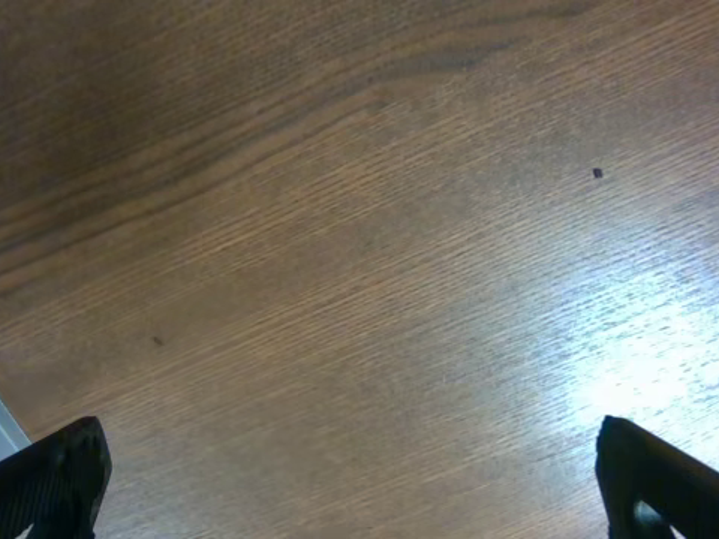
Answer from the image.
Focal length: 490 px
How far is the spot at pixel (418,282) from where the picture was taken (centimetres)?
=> 23.4 cm
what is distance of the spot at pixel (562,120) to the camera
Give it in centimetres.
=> 22.4 cm
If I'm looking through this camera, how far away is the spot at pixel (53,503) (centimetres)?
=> 7.9 cm
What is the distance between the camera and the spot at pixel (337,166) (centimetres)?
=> 22.2 cm
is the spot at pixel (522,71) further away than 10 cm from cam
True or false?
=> true
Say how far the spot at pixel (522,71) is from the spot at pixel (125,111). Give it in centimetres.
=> 17.9 cm
